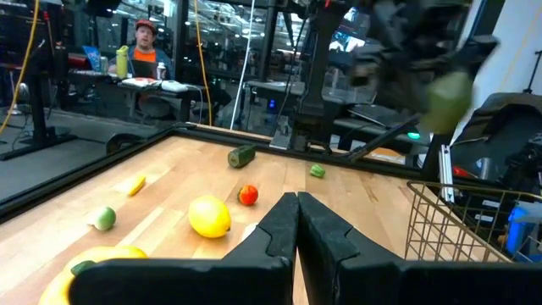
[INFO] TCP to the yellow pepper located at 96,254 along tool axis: 8.3cm
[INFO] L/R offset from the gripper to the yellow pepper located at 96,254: 15.4cm left
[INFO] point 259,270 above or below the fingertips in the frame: below
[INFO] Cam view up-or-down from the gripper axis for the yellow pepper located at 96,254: down
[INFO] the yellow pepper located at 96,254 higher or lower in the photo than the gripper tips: lower
